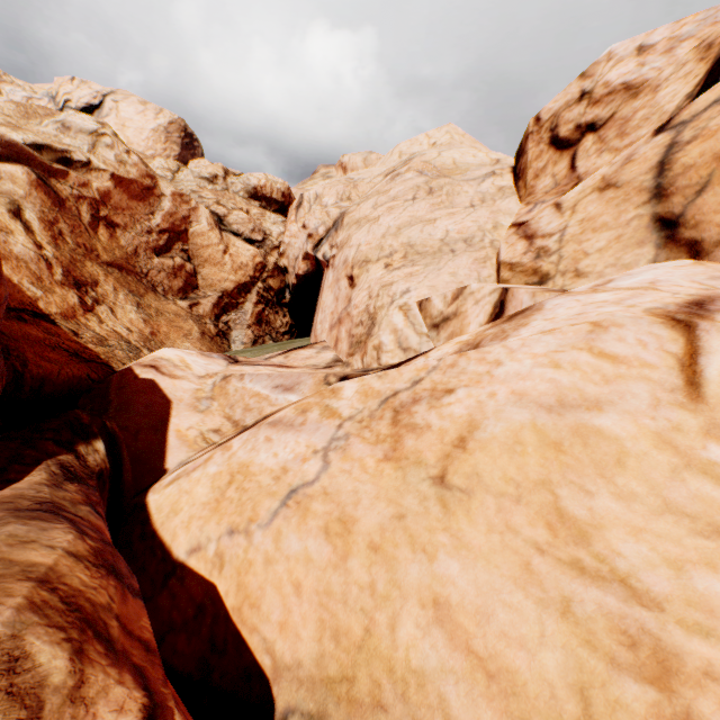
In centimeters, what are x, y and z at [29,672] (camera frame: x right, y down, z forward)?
(-145, 137, 158)

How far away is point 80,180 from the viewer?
13469 millimetres

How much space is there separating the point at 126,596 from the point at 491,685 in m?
2.81

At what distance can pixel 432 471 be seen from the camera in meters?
4.14

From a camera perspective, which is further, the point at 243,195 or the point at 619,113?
the point at 243,195

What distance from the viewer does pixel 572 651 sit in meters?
2.74

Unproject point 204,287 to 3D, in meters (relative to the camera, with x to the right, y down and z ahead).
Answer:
(-8.12, -3.78, 18.77)

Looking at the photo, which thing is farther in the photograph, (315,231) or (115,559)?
(315,231)

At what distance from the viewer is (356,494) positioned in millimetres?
4383

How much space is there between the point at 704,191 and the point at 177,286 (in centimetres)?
1862

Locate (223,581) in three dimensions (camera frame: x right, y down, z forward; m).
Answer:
(-1.64, 2.65, 4.31)

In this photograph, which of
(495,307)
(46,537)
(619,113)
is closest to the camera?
(46,537)

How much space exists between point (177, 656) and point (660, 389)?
603 cm

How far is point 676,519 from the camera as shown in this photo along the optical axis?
3086 mm

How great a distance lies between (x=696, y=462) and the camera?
328 cm

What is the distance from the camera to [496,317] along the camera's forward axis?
745 cm

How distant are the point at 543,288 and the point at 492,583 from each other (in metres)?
6.56

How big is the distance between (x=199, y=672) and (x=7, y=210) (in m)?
13.8

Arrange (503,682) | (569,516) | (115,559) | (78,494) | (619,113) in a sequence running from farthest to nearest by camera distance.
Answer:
(619,113), (78,494), (569,516), (503,682), (115,559)

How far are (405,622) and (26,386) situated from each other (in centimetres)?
1121

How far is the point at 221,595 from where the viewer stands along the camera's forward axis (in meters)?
4.22

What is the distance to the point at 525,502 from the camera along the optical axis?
354 cm
